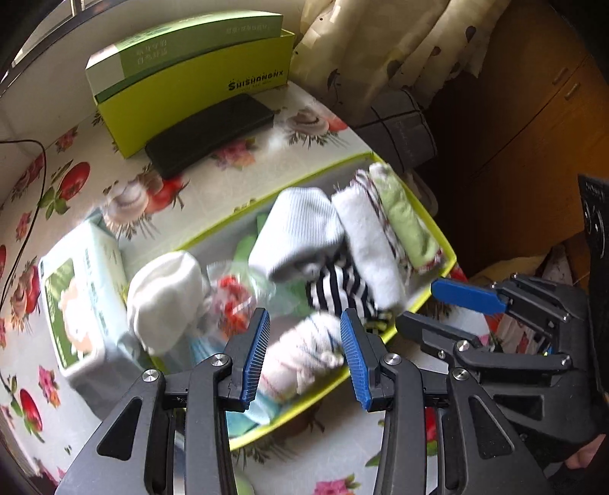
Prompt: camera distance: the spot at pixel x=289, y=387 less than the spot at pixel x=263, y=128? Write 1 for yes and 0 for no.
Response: 1

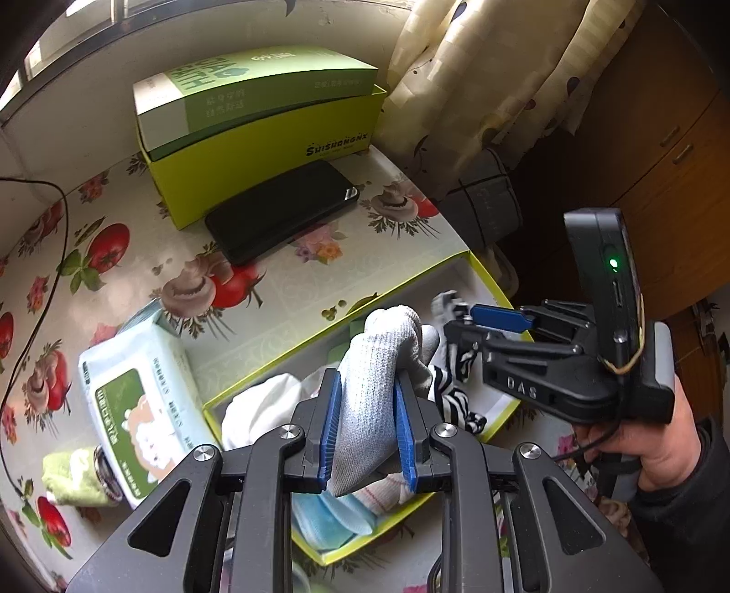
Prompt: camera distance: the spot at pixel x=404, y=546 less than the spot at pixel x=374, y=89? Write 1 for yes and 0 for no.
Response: 1

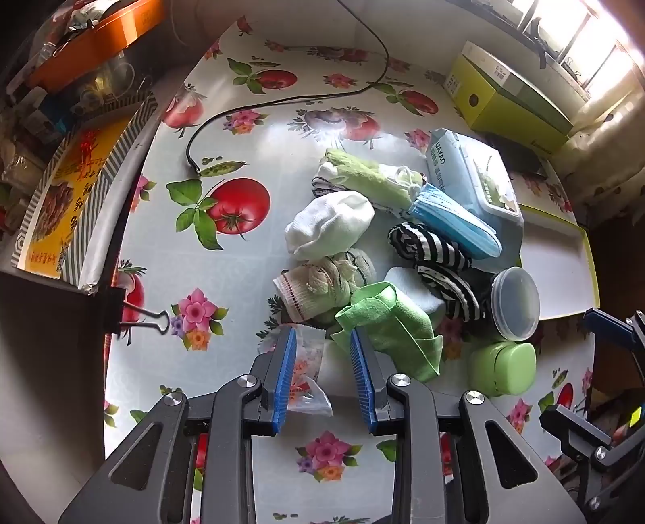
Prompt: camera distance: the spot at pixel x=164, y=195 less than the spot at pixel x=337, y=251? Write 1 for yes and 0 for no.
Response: 0

